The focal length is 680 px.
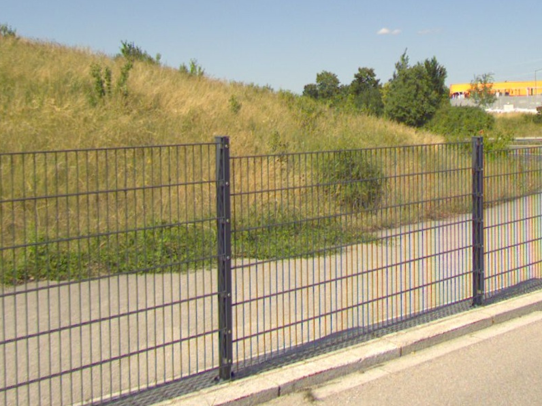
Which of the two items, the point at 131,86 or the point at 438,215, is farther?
the point at 131,86

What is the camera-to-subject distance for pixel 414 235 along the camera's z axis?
11.1m

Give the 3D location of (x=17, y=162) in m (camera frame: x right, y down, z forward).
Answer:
(-4.70, -0.75, 12.72)

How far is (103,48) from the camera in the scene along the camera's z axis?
29.0 m

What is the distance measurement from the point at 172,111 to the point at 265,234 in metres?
8.65

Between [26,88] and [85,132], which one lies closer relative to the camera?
[85,132]

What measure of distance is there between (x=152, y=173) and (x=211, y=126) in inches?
144

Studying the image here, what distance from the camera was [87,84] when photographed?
19660 millimetres

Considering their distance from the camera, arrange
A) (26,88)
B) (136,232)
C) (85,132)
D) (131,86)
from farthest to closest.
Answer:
(131,86)
(26,88)
(85,132)
(136,232)

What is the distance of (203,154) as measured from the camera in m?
15.9

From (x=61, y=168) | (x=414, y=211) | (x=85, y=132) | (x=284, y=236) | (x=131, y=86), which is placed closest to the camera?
(x=284, y=236)

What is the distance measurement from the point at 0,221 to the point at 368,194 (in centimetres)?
863

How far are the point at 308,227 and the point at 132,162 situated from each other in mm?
3827

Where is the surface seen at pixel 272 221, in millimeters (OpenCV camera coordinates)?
(27, 279, 11041)

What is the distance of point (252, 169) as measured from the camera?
1592 centimetres

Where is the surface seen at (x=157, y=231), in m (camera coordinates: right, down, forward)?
(-1.47, 0.34, 9.01)

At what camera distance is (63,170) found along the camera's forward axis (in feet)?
42.8

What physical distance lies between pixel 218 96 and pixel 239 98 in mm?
687

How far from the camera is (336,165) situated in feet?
51.4

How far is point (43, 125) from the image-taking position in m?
14.6

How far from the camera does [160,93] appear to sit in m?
21.1

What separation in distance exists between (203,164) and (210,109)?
5733 millimetres

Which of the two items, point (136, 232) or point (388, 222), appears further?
point (388, 222)
